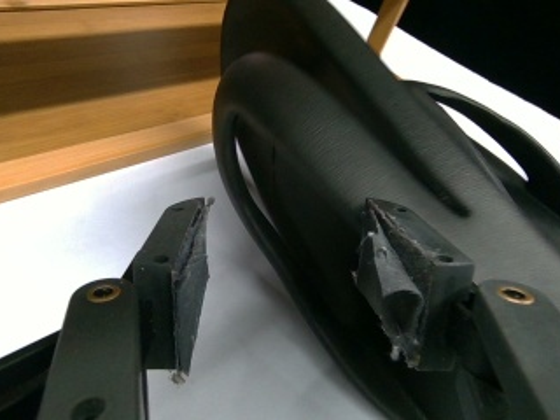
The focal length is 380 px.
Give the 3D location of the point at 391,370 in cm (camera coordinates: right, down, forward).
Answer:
(4.4, 6.4, 15.5)

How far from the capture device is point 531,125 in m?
0.436

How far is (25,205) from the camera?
0.622ft

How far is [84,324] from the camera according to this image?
6.0cm

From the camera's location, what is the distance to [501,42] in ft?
2.911

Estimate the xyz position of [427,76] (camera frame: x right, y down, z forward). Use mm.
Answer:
(172, -157, 455)

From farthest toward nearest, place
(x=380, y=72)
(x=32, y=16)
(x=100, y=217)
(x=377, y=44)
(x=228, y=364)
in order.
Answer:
(x=377, y=44) → (x=32, y=16) → (x=100, y=217) → (x=228, y=364) → (x=380, y=72)

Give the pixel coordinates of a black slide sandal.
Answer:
(338, 149)

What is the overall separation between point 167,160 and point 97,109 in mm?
62

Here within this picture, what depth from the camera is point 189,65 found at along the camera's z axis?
1.041 ft

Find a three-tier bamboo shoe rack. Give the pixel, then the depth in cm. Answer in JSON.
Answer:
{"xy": [14, 97], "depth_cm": 23.5}

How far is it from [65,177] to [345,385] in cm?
18.1

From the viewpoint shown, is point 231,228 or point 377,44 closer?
point 231,228

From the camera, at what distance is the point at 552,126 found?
17.57 inches

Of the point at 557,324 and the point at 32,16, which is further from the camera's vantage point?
the point at 32,16

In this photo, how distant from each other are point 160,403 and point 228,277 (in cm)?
6.7

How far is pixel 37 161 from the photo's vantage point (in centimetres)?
20.1

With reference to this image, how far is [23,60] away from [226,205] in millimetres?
190

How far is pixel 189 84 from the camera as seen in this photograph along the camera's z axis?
0.298 metres
